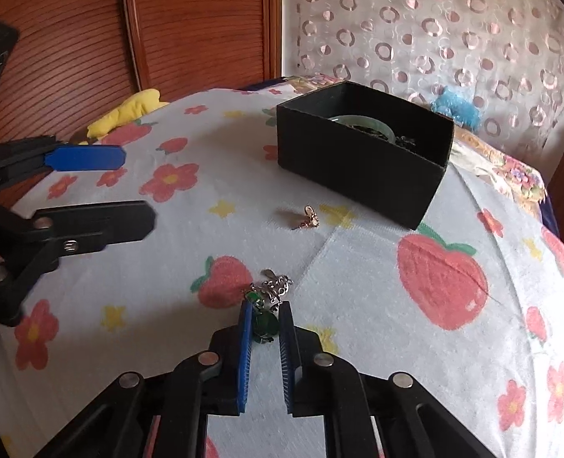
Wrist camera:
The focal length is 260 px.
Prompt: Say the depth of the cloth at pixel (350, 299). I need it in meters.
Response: 0.135

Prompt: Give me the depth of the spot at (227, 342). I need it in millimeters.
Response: 86

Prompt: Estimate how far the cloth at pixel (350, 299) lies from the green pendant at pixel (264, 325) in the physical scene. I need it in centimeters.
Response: 5.1

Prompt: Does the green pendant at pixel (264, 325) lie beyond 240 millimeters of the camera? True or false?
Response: False.

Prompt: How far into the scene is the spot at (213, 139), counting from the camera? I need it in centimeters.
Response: 25.6

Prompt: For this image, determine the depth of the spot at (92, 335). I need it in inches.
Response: 4.3

